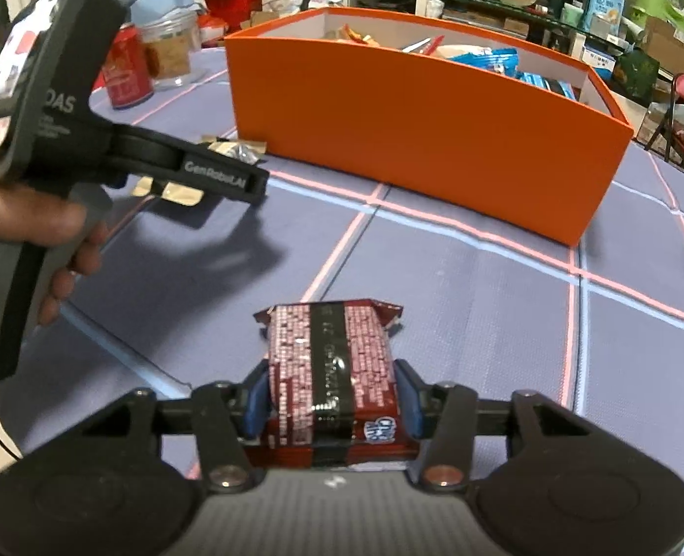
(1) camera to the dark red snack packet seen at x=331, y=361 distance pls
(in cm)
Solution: The camera is 13 cm from the dark red snack packet seen at x=331, y=361.
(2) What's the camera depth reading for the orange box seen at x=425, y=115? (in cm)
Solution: Maybe 21 cm.
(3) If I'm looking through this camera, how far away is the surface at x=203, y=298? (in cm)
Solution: It's roughly 20 cm from the lens.
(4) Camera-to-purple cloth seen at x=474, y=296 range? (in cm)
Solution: 20 cm from the camera.
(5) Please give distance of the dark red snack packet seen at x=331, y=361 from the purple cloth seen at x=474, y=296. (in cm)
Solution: That's roughly 11 cm.
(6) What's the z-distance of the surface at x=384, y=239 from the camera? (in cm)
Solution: That's 23 cm.
